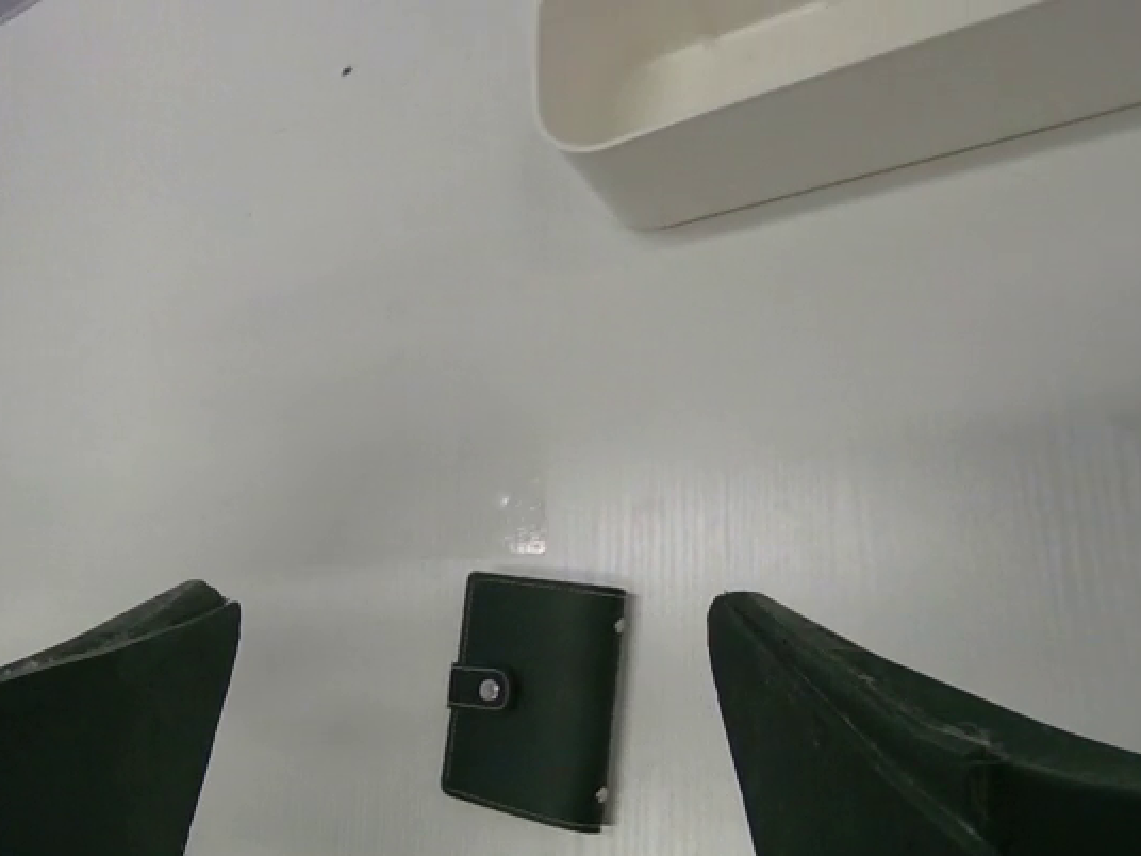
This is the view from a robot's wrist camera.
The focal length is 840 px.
Suppose the image is cut in two down the middle and only the left piece is saved. Is the part of the white tray @ [797, 96] in the saved piece?

no

Is there more horizontal room between the white tray @ [797, 96] and the left edge of the photo than between it and the right edge?

yes

